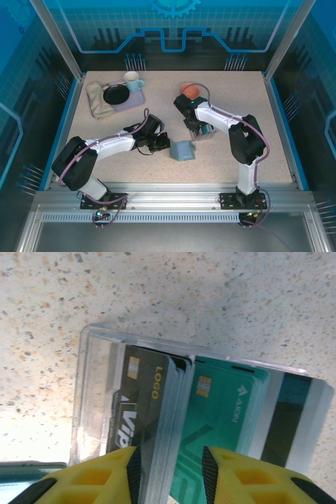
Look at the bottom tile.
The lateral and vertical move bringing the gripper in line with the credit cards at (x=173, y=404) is 0.001 meters to the right and 0.022 meters up.
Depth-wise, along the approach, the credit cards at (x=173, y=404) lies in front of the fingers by 0.009 meters.
